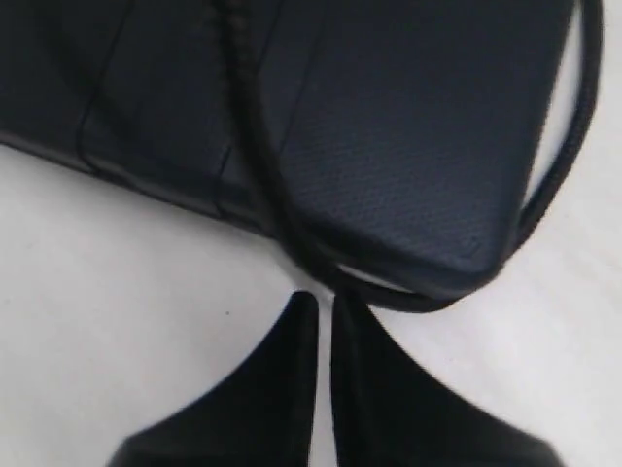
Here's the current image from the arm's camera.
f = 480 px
Query: how about the flat matte-black plastic case at (408, 146), is it farther than 0.07m from the camera
Result: Yes
Query: how about the surface at (213, 261), is it farther than 0.35m from the camera
Result: No
Query: how about the surface at (281, 372), is it farther than 0.06m from the camera
Result: Yes
